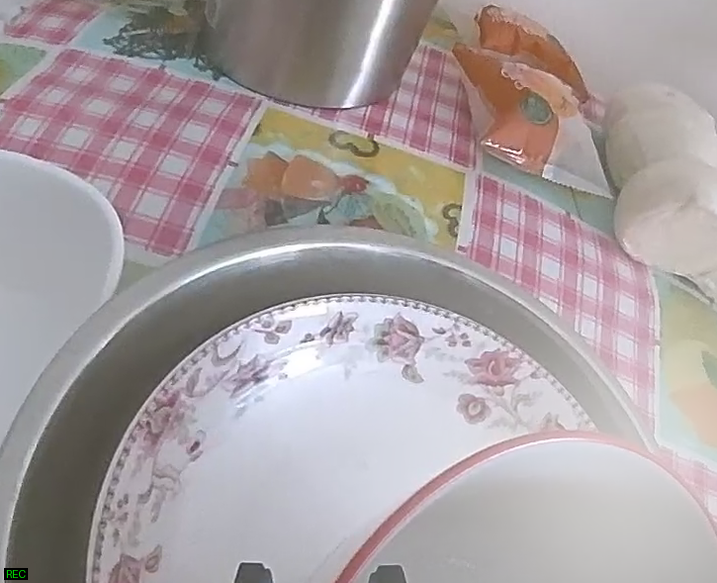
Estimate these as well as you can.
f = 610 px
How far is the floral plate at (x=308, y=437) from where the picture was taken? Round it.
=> 0.18 metres from the camera.
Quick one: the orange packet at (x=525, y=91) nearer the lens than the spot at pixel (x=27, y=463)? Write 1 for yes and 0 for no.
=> 0
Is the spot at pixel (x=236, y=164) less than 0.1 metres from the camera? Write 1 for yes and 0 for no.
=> 0
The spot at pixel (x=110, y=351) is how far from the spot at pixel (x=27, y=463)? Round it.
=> The distance is about 0.04 metres.
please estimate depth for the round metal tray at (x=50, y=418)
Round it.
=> Approximately 0.13 metres.
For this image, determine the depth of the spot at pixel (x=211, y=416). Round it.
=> That's 0.17 metres.
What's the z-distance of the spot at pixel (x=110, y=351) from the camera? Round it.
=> 0.15 metres.
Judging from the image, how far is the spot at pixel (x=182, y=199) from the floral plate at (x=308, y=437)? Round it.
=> That's roughly 0.13 metres.
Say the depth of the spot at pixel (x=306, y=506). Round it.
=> I'd estimate 0.18 metres.
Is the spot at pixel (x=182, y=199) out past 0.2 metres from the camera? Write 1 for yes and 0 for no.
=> 1
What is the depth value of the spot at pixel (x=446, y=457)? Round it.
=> Depth: 0.20 metres.
